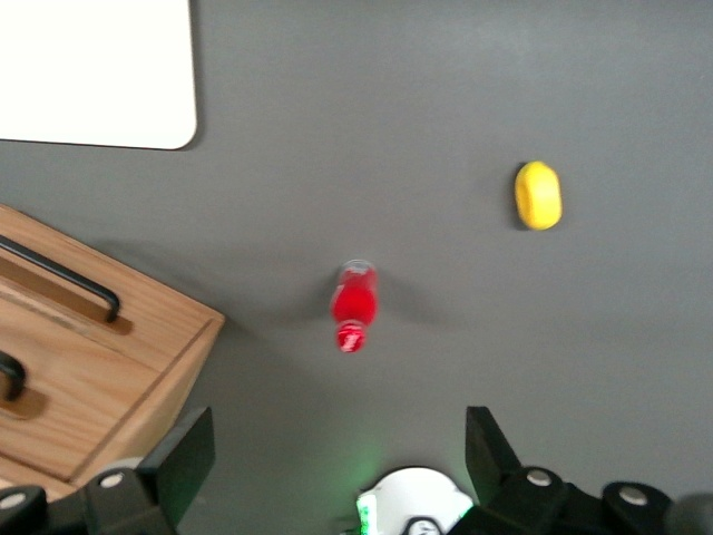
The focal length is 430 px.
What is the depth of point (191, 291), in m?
0.60
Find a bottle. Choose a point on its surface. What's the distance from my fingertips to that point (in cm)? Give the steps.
Where the fingertips would meet: at (334, 415), depth ≈ 15.5 cm
Bottle: at (354, 301), depth ≈ 46.7 cm
Forward = object depth - fingertip depth = 46.7 - 15.5 = 31.2 cm
Right of the fingertips ≈ 0.2 cm
Down from the fingertips ≈ -1.7 cm
Total distance = √(forward² + right² + down²) = √(31.2² + 0.2² + (-1.7)²) = 31.2 cm
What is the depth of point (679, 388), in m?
0.65
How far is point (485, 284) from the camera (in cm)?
59.8
